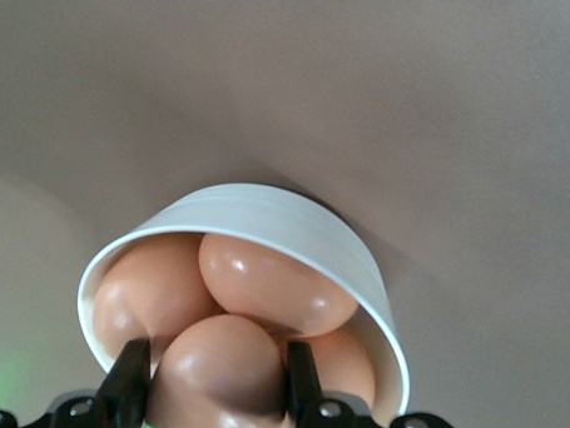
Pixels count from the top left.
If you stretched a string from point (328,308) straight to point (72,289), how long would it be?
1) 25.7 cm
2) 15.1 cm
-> 2) 15.1 cm
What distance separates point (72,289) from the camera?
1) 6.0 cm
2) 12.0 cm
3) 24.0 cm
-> 3) 24.0 cm
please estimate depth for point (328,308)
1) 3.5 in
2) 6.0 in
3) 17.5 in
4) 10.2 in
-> 2) 6.0 in
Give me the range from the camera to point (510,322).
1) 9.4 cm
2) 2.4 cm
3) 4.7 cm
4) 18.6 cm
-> 4) 18.6 cm
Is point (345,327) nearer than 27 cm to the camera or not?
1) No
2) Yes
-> 2) Yes
